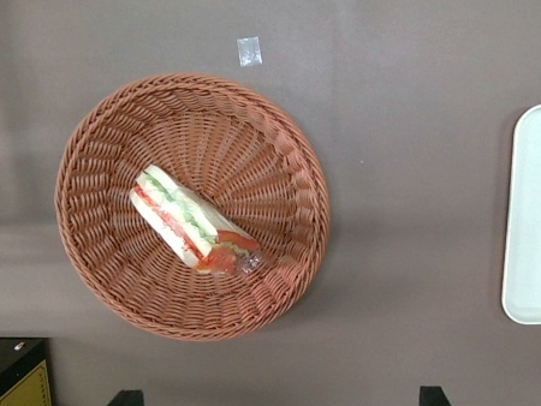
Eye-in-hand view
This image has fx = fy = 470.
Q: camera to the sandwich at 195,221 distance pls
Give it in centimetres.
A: 46cm.
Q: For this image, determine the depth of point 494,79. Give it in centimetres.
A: 51cm.
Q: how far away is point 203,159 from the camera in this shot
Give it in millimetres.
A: 541mm.
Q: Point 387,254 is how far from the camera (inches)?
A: 22in.
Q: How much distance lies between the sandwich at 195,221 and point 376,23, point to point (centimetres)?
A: 29cm.
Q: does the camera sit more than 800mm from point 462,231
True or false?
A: False.
